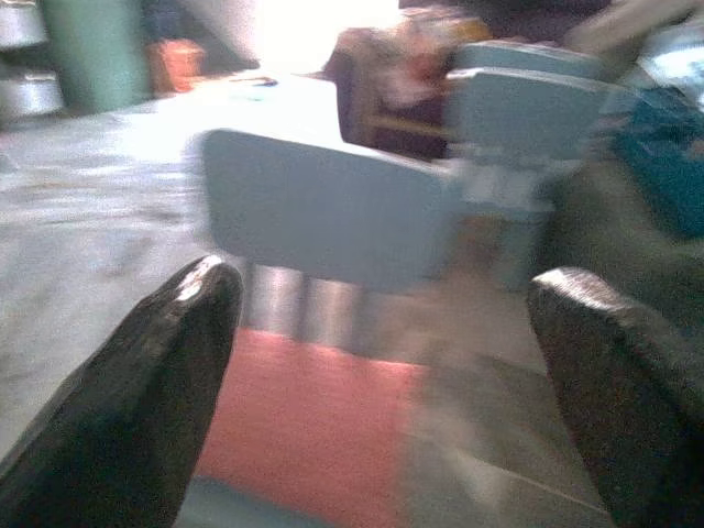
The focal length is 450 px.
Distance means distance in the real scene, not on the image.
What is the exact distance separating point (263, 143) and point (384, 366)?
1.176 ft

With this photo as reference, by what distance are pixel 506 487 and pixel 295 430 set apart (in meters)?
0.573

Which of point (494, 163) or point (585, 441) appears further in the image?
point (494, 163)

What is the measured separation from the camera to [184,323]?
2.75 inches

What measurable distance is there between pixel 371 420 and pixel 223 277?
54.0 centimetres

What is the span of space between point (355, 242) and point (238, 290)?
0.530m

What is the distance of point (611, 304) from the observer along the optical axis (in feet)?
0.252

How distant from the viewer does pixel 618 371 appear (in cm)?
7.0

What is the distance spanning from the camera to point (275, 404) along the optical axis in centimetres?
57.8

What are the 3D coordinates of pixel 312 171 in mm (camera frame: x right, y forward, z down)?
(-57, 602, -122)

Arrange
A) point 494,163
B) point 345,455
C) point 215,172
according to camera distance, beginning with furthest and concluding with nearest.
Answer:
point 494,163 > point 215,172 > point 345,455

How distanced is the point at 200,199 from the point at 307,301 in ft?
0.721

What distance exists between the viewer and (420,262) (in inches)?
24.28

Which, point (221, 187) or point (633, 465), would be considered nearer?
point (633, 465)

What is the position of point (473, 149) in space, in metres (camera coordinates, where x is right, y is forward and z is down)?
(0.312, 1.170, -0.295)

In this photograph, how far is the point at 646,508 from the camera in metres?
0.067

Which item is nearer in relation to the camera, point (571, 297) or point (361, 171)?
point (571, 297)

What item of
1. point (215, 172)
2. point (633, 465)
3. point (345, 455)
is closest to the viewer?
point (633, 465)

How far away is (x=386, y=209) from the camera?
1.966 feet

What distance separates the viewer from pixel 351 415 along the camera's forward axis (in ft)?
1.924

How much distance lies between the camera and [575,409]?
84 mm

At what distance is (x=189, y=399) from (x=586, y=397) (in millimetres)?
69

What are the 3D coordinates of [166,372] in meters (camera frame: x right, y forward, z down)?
(-0.027, 0.064, 0.016)
